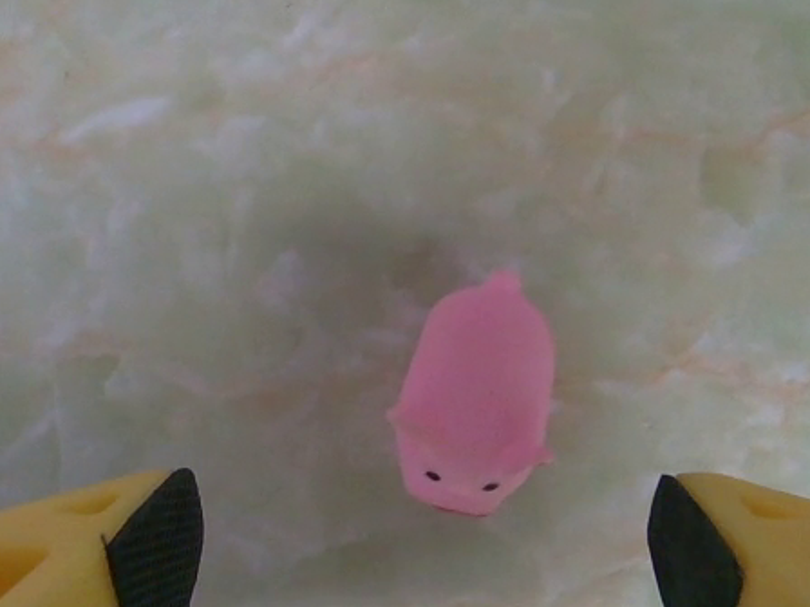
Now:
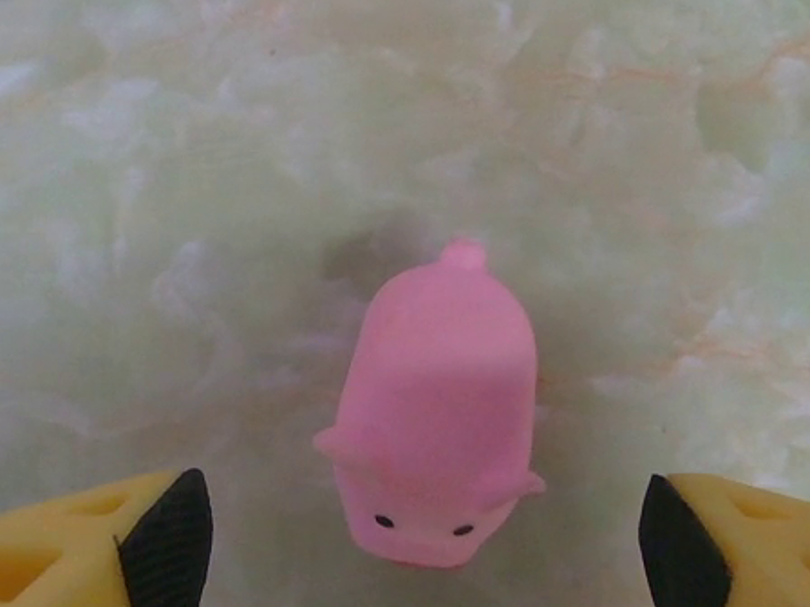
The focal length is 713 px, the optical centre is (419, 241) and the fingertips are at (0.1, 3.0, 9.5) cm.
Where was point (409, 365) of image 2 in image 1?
[459, 363]
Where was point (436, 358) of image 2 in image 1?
[479, 359]
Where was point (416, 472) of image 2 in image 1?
[460, 441]
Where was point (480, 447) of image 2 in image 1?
[507, 426]
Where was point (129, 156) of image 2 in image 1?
[241, 178]
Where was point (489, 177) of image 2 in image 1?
[527, 215]
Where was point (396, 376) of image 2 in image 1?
[447, 370]
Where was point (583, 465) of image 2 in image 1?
[584, 445]
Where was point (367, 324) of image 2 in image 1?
[427, 329]
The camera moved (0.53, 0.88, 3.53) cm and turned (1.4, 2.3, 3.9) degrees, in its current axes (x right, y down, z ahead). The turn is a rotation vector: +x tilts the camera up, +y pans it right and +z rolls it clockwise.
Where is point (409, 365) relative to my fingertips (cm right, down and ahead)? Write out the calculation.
Match in image 1: (459, 363)
Lens distortion: small
Without the rotation = (459, 363) rotated by (-1.4, -2.3, -3.9) degrees = (439, 379)
Shift in x = 439 − 409 = 30 px
Pixels from centre = 439 − 419 = 20 px
Depth = (focal length × move right − pixels from centre × move ahead) ÷ shift = (713 × 0.53 − 20 × 3.53) ÷ 30 = (377.89 − 70.6) ÷ 30 = 307.29 ÷ 30 = 10.2 cm
Right of the camera = (x − centre x) × depth ÷ focal length = (409 − 419) × 10.2 ÷ 713 = -0.1 cm
Down from the camera = (y − centre y) × depth ÷ focal length = (365 − 241) × 10.2 ÷ 713 = 1.8 cm
Offset = (right, down, depth) − fingertips = (-0.1, 1.8, 10.2) − (0.1, 3.0, 9.5) = (-0.2, -1.2, 0.7) cm
Between the fingers? maybe
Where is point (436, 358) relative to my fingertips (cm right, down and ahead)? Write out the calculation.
Match in image 1: (479, 359)
Lens distortion: small
Without the rotation = (479, 359) rotated by (-1.4, -2.3, -3.9) degrees = (459, 373)
Shift in x = 459 − 436 = 23 px
Pixels from centre = 459 − 419 = 40 px
Depth = (focal length × move right − pixels from centre × move ahead) ÷ shift = (713 × 0.53 − 40 × 3.53) ÷ 23 = (377.89 − 141.2) ÷ 23 = 236.69 ÷ 23 = 10.3 cm
Right of the camera = (x − centre x) × depth ÷ focal length = (436 − 419) × 10.3 ÷ 713 = 0.2 cm
Down from the camera = (y − centre y) × depth ÷ focal length = (358 − 241) × 10.3 ÷ 713 = 1.7 cm
Offset = (right, down, depth) − fingertips = (0.2, 1.7, 10.3) − (0.1, 3.0, 9.5) = (0.1, -1.3, 0.8) cm
Between the fingers? maybe
